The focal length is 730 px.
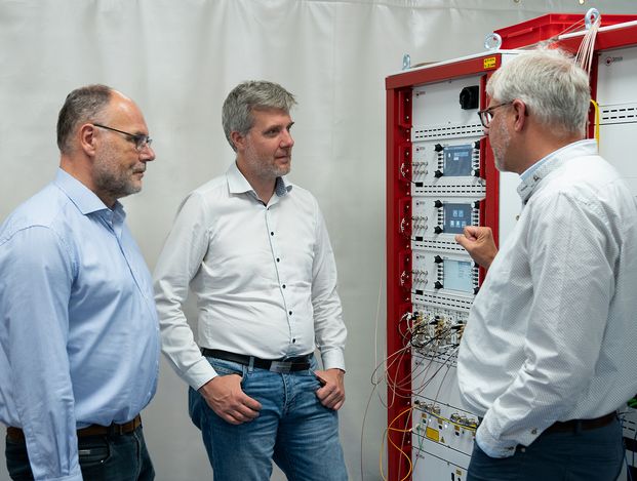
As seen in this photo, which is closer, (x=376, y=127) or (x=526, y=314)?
(x=526, y=314)

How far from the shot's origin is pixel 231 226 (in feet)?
8.22

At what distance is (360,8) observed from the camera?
11.9 ft

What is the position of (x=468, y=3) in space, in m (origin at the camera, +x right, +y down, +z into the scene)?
(0.78, -1.24, 3.85)

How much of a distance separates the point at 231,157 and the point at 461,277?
1199 millimetres

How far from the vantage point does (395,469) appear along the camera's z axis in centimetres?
331

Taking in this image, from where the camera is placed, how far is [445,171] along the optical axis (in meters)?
3.01

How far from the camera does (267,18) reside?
3.46 metres

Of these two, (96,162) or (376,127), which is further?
(376,127)

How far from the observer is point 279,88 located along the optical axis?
2.60 meters

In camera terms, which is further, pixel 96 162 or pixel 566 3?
pixel 566 3

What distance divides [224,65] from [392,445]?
6.21 ft

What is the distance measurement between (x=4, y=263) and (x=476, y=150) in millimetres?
1811

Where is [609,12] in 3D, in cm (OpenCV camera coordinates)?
(159, -124, 400)

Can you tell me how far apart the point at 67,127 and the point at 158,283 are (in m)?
0.70

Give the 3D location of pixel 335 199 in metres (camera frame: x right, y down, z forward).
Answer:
(0.09, -0.20, 3.66)

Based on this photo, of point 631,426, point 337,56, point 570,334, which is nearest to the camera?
point 570,334

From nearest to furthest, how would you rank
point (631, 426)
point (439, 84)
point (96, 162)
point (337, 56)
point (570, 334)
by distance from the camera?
point (570, 334), point (96, 162), point (631, 426), point (439, 84), point (337, 56)

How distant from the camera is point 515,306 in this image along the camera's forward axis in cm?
177

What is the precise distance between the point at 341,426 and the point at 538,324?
7.29 feet

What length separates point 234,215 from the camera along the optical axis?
2.52m

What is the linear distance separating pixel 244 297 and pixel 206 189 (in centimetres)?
40

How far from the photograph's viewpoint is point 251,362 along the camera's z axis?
243cm
